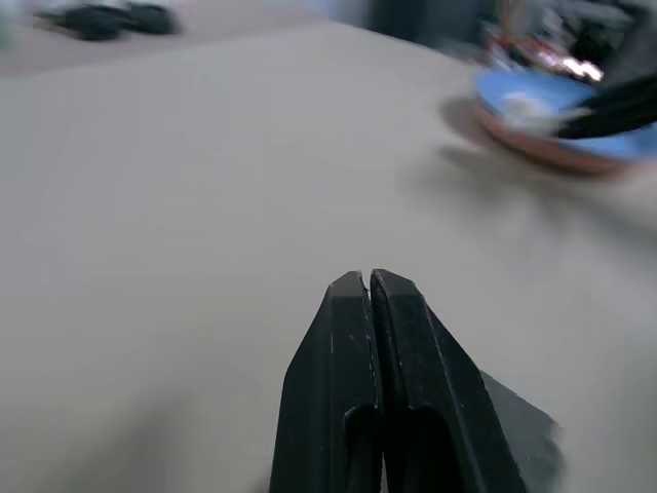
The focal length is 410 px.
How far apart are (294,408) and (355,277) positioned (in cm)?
3.6

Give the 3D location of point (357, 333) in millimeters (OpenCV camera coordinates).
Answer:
(5, 14, 69)

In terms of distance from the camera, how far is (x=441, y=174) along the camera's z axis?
328mm

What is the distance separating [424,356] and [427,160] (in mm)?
300

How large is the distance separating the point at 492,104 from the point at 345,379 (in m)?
0.38

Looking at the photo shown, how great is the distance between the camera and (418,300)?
77mm

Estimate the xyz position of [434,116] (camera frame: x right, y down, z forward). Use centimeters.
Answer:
(11.1, -13.8, 42.3)

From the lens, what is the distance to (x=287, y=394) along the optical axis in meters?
0.06

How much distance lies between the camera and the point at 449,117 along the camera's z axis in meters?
0.43

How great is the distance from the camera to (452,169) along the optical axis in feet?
1.10

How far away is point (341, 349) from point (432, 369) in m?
0.01

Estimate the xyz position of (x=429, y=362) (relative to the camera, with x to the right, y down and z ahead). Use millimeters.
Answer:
(16, 18, 64)

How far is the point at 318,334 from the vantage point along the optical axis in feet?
0.23

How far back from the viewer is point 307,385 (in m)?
0.06

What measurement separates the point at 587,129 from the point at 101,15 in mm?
527

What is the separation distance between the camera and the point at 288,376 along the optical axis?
6.6 cm

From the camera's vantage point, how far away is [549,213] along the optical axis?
306mm
